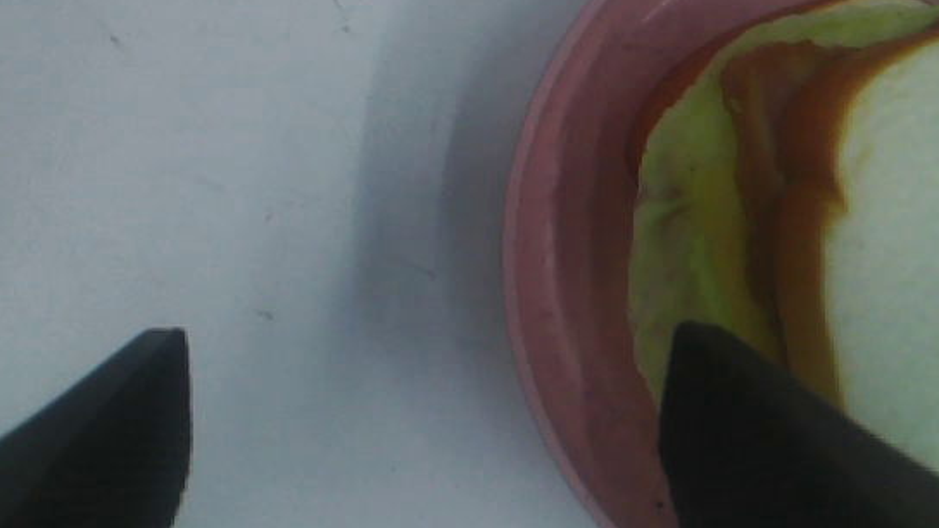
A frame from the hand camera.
Distance from the fingertips to the sandwich at (843, 251): 12.0 cm.
